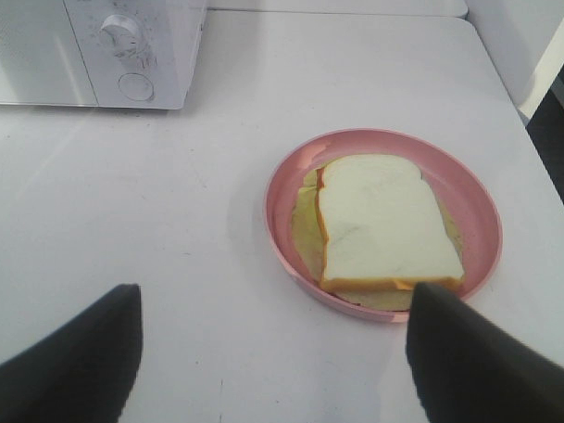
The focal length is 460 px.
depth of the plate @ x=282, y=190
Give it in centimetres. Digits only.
44.8
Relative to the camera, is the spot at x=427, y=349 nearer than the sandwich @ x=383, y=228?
yes
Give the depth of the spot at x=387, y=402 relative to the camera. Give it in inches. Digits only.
13.6
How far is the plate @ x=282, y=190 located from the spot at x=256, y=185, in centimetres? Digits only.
3.6
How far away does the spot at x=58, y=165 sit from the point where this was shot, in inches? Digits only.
18.9
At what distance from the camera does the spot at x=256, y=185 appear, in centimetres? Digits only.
47.1
